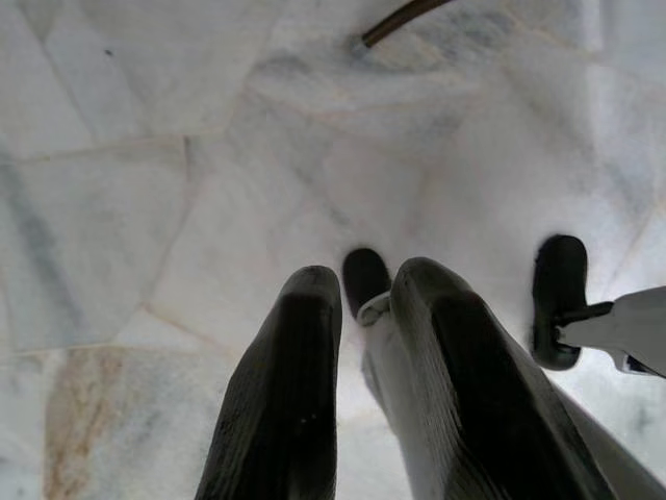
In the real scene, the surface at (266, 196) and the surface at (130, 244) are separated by 24.0cm, point to point.
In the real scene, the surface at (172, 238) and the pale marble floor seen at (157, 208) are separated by 5.3cm, point to point.
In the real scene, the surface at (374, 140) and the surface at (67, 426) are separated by 70.0cm, point to point.
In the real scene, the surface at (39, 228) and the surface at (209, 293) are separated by 31.1cm, point to point.
